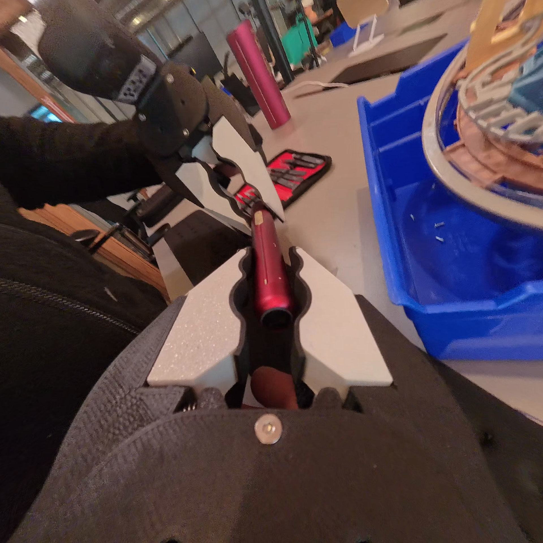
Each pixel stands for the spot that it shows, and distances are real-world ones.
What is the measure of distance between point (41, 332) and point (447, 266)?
291mm

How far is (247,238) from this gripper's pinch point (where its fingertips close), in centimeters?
19.4

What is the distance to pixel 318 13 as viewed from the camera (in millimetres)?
4132

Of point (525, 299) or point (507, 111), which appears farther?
point (507, 111)

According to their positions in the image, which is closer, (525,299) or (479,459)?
(479,459)

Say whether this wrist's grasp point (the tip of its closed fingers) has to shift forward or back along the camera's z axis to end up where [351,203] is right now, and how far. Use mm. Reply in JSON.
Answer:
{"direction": "forward", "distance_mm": 129}

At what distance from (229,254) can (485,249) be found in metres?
0.260

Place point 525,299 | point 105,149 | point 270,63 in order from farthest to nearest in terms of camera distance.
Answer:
point 270,63 > point 105,149 > point 525,299

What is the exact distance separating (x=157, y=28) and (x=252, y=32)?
6.923 meters

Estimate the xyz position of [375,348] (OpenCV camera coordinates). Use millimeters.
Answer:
(33, 24, 72)

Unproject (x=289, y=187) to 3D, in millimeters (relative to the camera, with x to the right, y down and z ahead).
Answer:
(29, -135, 366)

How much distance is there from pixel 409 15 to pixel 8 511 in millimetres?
2691

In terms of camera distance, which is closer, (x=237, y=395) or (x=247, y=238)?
(x=237, y=395)

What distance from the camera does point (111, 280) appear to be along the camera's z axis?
0.774ft

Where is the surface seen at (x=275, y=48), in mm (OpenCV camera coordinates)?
(16, -946, 966)

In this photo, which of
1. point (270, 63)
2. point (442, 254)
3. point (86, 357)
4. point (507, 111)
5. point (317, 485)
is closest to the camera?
point (317, 485)

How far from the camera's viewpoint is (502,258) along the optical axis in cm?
16.3

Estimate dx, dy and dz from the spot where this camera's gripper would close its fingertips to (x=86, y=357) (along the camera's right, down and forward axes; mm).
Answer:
(-131, 75, 8)

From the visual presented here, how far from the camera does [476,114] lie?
11.3 cm

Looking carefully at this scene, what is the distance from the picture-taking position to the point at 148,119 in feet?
0.659

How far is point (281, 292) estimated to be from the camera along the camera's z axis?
0.358ft

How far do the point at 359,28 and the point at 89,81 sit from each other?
2466 mm

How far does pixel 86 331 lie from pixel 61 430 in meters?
0.063

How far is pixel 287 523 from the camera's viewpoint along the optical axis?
0.038 meters

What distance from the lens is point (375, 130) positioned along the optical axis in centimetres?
21.6

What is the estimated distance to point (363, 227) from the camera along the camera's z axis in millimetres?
249

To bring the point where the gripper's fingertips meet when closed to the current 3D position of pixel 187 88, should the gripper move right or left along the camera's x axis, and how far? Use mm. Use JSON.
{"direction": "left", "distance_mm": 70}
